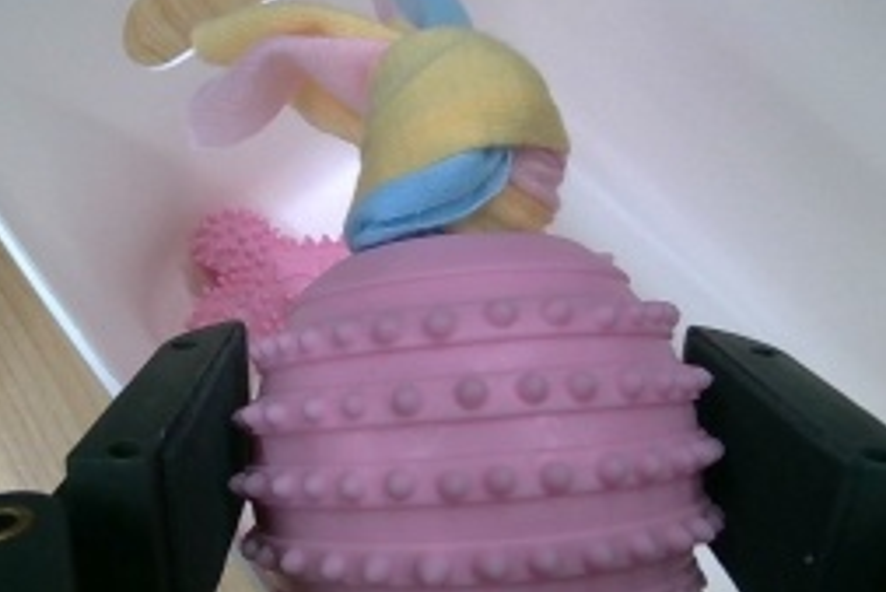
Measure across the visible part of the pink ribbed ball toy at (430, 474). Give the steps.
True size ≈ 4.8 cm
Opposite edges: (243, 474), (698, 474)
Size in the image = 698 - 243 = 455 px
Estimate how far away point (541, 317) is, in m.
0.075
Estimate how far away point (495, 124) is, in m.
0.090
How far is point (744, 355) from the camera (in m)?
0.092
